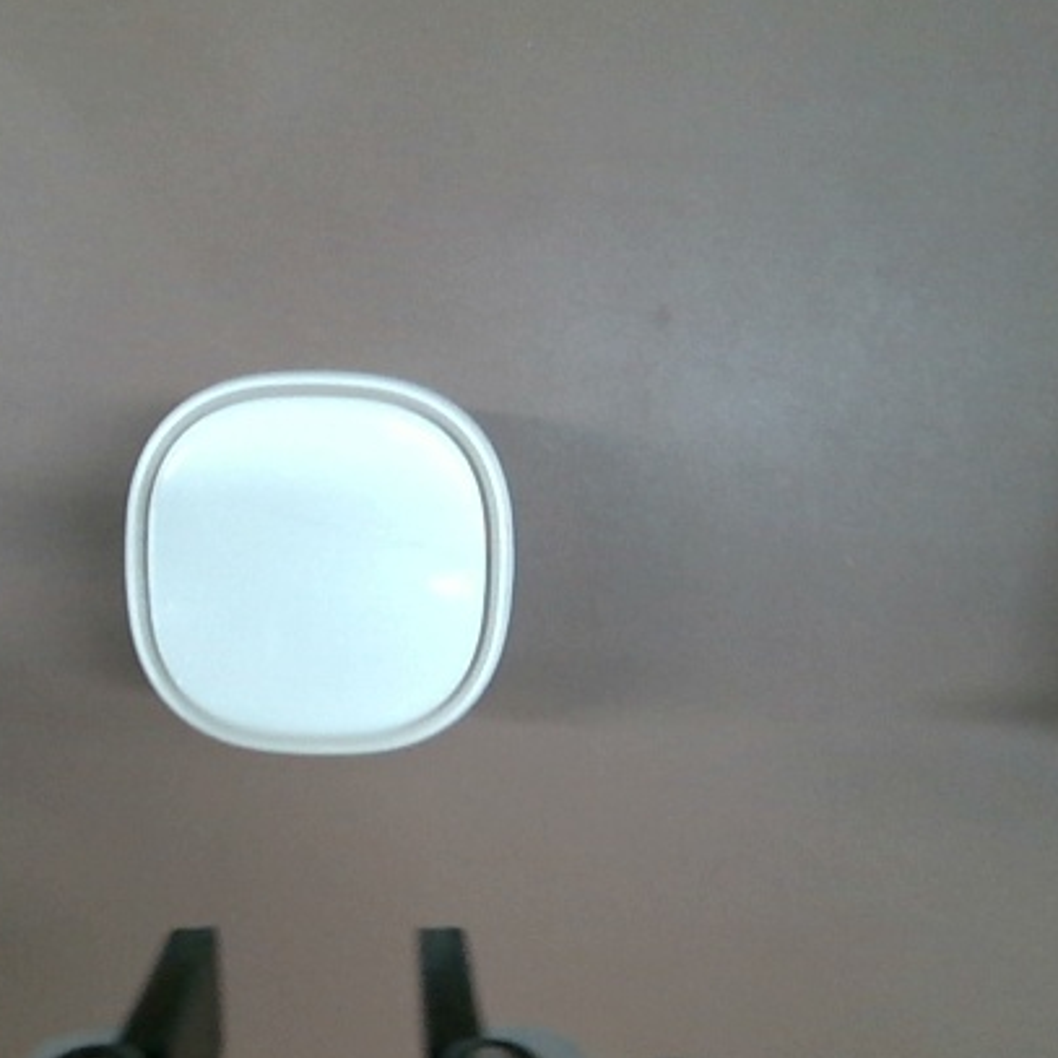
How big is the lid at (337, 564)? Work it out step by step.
Physical size ≈ 13.2 cm
Edge pixels: (126, 564), (513, 564)
Size in the image = 513 - 126 = 387 px
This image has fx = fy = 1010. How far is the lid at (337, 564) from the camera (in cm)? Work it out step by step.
Distance from the camera = focal length · physical size / size in the image = 1010 · 13.2 / 387 = 34.4 cm
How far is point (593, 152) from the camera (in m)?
0.44
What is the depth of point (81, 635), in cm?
48.7
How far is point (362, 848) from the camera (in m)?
0.51
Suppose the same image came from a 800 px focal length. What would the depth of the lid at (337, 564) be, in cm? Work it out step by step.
Distance from the camera = focal length · physical size / size in the image = 800 · 13.2 / 387 = 27.3 cm
